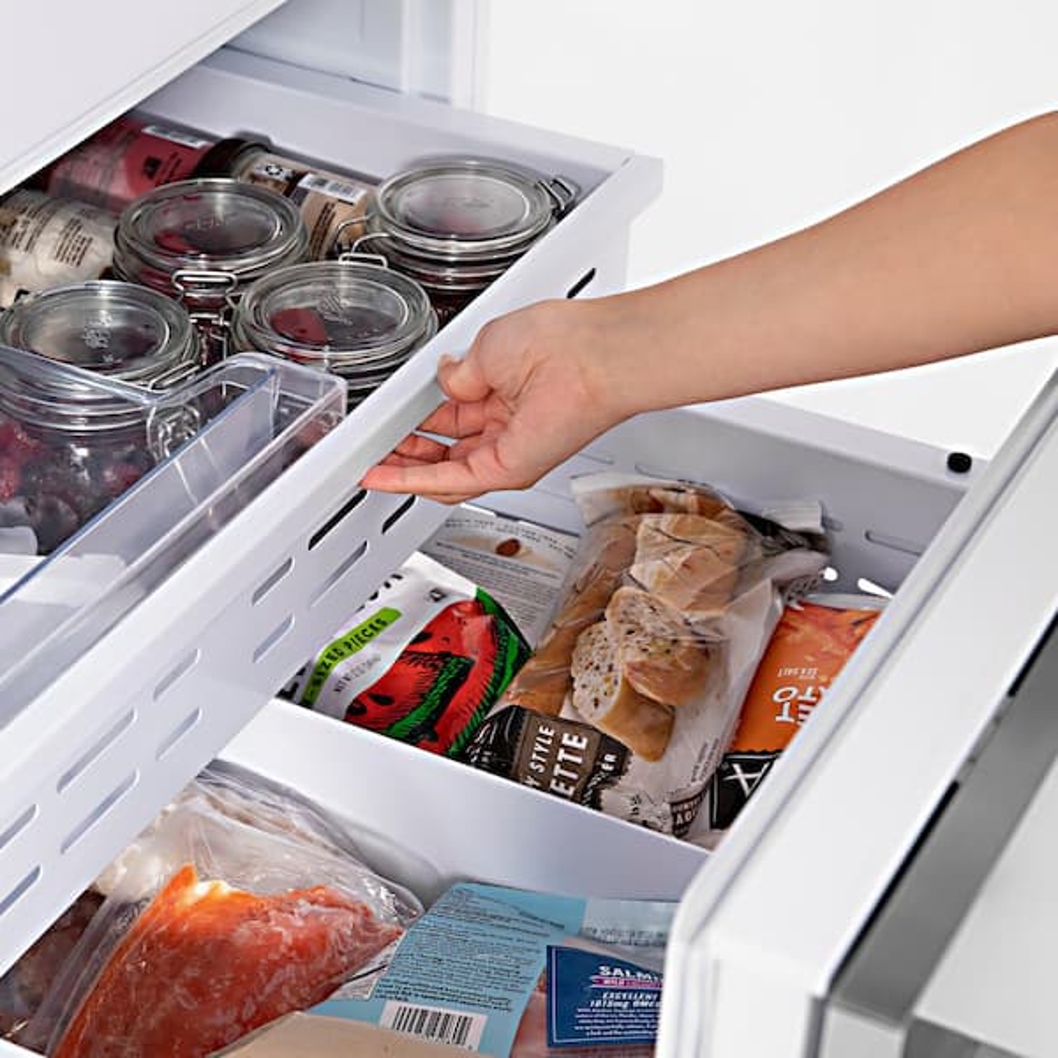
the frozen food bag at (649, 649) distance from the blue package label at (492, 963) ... 0.8 feet
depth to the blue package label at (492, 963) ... 5.0 feet
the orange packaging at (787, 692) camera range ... 5.4 feet
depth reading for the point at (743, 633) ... 5.5 feet
